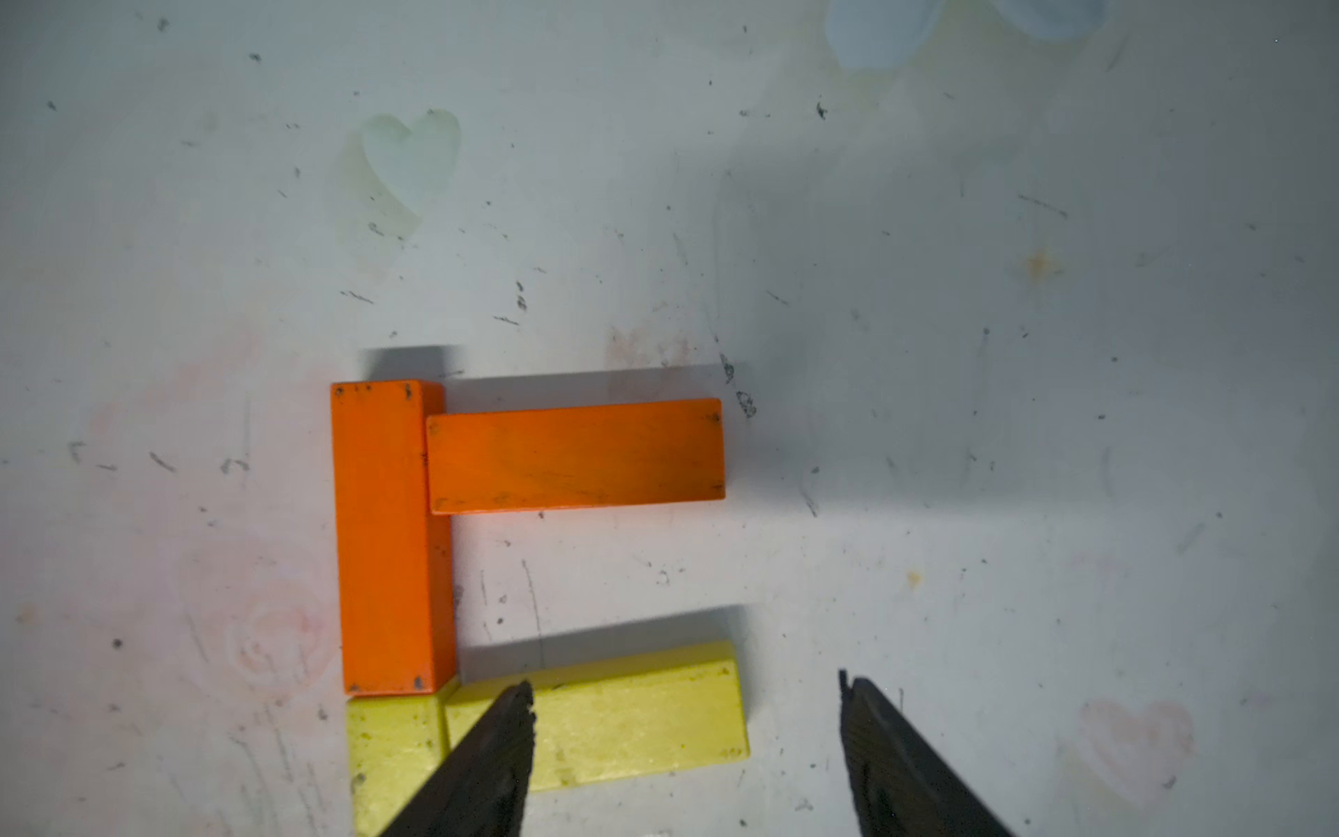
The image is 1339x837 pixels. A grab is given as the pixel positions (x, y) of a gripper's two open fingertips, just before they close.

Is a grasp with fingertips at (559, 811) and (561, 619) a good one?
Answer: Yes

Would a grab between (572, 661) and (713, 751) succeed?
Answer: No

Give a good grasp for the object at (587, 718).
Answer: [[629, 619], [656, 793]]

